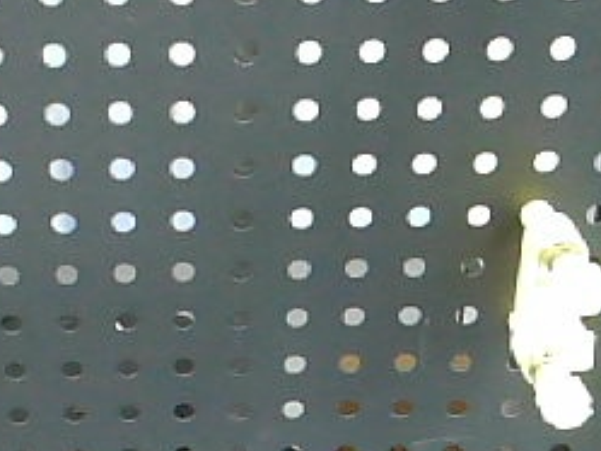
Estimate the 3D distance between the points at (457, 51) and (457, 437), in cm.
11.9
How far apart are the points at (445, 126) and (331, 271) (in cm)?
5.1
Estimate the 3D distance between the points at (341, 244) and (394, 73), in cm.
5.0
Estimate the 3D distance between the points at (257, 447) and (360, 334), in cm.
4.8
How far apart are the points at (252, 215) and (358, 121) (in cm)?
3.8
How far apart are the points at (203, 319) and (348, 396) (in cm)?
4.9
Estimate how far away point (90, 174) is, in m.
0.31
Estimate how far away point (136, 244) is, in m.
0.32
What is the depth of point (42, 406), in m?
0.34
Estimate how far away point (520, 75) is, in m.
0.30
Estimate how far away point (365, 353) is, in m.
0.34
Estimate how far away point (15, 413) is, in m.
0.34
